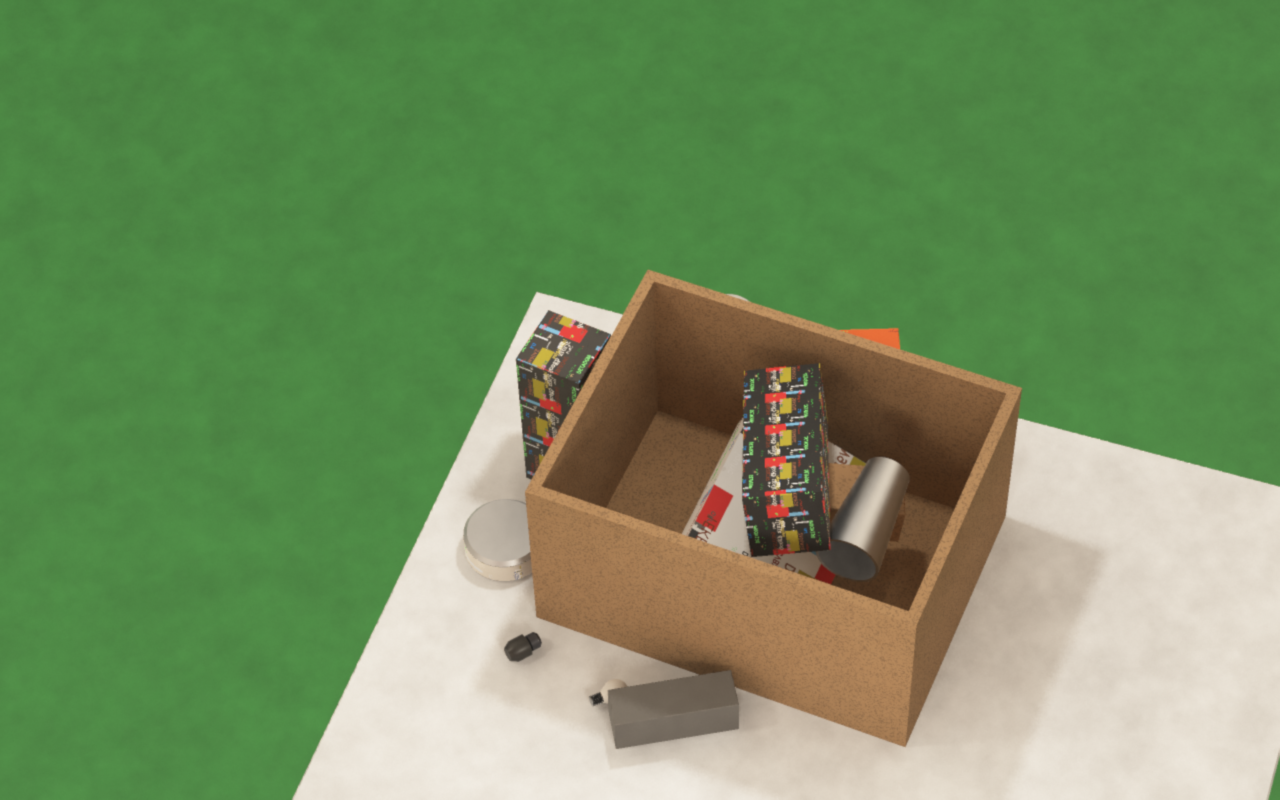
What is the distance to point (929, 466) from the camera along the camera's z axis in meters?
3.11

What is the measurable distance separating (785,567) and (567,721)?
26.6 cm

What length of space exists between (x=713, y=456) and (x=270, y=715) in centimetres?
106.0

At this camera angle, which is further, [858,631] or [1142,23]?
[1142,23]

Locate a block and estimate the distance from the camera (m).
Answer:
(673,709), 2.960 m

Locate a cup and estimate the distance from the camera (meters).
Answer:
(866, 521), 2.936 meters

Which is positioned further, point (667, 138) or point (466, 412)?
point (667, 138)

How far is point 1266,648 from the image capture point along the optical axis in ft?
9.98

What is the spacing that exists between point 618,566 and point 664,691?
0.445 feet

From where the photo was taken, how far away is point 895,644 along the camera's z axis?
2846 mm

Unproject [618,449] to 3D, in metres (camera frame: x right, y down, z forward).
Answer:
(-0.022, 0.051, 3.136)

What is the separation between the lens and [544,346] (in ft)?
9.96

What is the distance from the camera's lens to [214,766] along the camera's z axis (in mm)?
3973

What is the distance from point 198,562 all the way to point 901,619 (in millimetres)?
1604

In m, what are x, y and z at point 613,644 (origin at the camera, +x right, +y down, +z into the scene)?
(-0.027, 0.247, 3.062)

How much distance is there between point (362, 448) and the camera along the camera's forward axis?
4282 mm

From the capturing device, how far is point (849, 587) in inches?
121.81

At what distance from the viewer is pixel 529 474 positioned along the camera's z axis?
318.2cm

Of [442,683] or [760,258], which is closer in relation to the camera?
[442,683]
